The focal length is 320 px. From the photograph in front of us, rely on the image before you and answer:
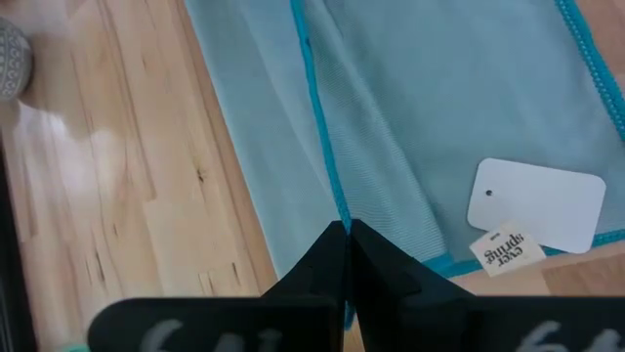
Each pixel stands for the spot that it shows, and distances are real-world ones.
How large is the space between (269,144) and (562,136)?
161mm

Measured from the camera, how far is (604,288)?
5.43 inches

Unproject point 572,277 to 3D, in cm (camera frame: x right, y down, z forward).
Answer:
(11.7, 4.5, 14.3)

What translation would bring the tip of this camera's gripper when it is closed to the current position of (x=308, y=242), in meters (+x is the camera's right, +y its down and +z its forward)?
(-0.015, 0.022, 0.092)

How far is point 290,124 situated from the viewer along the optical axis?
0.676 feet

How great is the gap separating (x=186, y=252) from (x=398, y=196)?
0.569ft

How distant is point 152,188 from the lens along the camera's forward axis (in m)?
0.265

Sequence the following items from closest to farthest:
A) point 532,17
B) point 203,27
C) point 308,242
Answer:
point 532,17 → point 308,242 → point 203,27

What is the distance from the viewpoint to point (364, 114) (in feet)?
0.594

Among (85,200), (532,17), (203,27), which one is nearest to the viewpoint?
(532,17)

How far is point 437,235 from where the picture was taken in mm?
165

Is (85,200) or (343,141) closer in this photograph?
(343,141)

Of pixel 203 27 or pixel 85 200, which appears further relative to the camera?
pixel 85 200

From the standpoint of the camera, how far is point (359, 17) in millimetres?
185

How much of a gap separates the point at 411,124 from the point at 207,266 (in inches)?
7.01

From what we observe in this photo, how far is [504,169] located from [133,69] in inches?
11.62

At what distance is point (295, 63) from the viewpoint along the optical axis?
0.668 feet

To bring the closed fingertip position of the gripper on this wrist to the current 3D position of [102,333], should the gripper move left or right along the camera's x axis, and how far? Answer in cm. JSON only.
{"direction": "left", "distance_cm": 3.5}

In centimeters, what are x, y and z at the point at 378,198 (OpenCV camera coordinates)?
(3.5, 1.1, 17.8)

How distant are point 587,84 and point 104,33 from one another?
368 mm

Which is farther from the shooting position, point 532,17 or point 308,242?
point 308,242

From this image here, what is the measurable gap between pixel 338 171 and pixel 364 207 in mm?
27

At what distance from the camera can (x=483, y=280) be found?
0.520ft

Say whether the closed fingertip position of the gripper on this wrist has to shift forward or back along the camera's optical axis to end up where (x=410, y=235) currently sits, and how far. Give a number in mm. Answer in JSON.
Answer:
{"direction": "forward", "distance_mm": 61}

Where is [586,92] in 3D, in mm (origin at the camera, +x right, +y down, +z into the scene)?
(121, -39, 140)

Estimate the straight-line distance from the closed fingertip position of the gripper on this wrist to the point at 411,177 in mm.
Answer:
76

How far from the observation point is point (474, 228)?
0.525 ft
